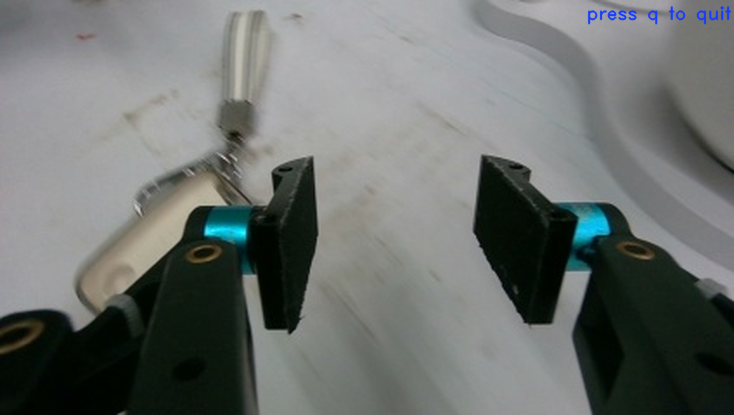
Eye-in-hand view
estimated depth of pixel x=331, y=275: 0.149 m
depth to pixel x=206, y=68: 0.219 m
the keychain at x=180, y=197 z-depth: 0.168 m
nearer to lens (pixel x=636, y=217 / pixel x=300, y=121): Pixel x=636, y=217
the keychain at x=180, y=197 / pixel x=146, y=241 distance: 0.023 m
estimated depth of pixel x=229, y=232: 0.083 m
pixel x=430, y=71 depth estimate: 0.210 m
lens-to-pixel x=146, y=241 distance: 0.160 m
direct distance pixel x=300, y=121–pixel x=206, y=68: 0.075 m
